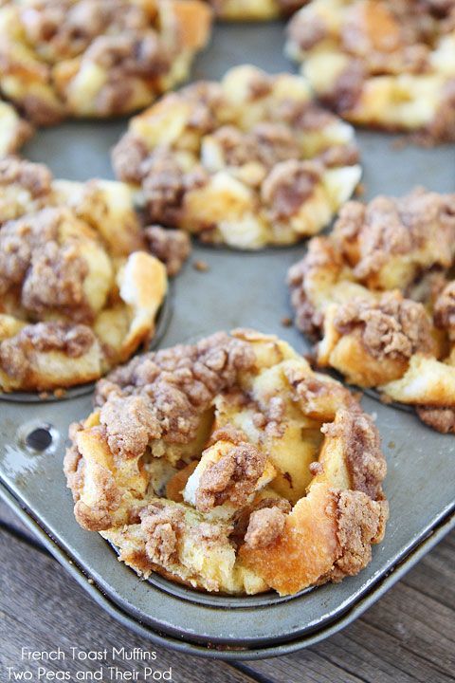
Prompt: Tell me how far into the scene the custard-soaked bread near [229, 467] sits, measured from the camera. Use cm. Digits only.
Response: 26.2

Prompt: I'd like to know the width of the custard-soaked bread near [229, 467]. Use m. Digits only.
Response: 0.078

